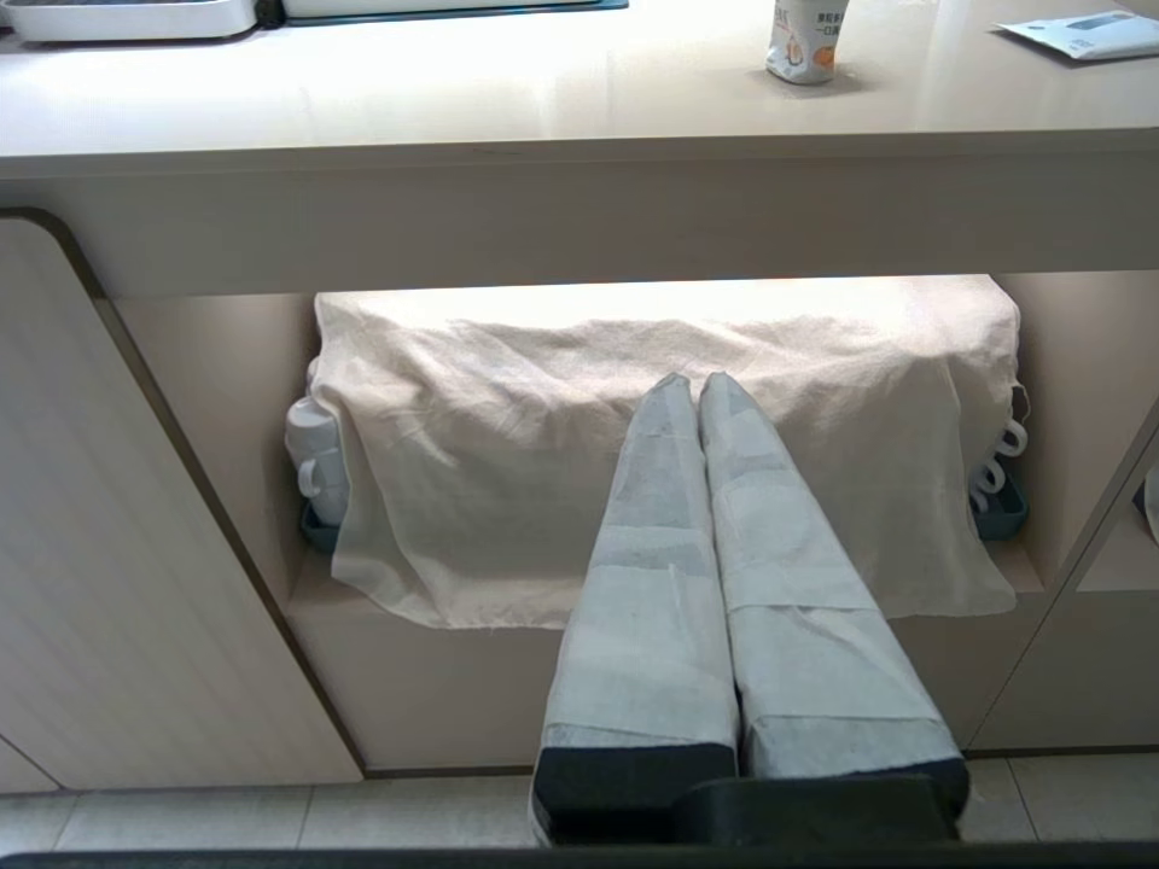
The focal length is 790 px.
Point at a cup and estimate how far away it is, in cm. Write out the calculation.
Position in the image: (808, 42)
Edge pixels: (770, 33), (836, 45)
Apparent size = √((836 − 770)² + (45 − 33)²) = 67 px
Real size ≈ 4.6 cm
Depth = focal length × real size ÷ apparent size = 790 × 4.6 ÷ 67 = 54.2 cm
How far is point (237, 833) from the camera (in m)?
1.056
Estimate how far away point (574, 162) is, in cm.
49.7
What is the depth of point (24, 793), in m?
1.094
